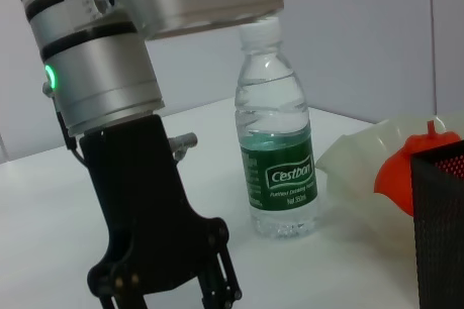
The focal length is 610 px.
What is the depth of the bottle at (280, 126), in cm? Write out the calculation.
Physical span ≈ 5.9 cm
Edge pixels: (236, 132), (310, 123)
Apparent span = √((310 − 236)² + (132 − 123)²) = 75 px
Depth = focal length × physical span / apparent span = 610 × 5.9 / 75 = 48.0 cm
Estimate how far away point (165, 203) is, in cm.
32.8
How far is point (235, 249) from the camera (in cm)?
51.8
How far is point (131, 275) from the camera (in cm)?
31.6
